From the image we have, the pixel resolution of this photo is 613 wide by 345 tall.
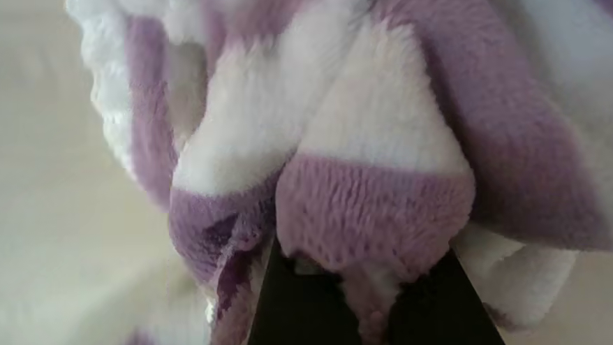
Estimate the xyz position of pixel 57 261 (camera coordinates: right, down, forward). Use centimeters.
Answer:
(-8.9, 3.2, 16.3)

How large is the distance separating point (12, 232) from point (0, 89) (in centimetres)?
4.9

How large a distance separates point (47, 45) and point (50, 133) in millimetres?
29

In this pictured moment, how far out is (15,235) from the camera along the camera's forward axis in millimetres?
158

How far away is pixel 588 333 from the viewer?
14.7 centimetres

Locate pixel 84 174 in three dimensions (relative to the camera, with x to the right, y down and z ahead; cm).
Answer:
(-7.8, 0.1, 15.8)

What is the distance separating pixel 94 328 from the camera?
16.4cm

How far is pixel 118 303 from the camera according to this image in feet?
0.54

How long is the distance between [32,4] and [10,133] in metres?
0.04

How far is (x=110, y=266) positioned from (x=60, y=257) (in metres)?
0.02

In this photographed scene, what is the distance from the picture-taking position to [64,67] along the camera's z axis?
149 mm

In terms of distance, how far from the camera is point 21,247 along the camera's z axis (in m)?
0.16

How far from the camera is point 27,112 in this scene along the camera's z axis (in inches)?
5.91

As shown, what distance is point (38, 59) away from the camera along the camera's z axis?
147 millimetres

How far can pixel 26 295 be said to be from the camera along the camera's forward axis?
0.532 ft

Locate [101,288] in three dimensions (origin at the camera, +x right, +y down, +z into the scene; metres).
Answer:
(-0.074, 0.042, 0.165)
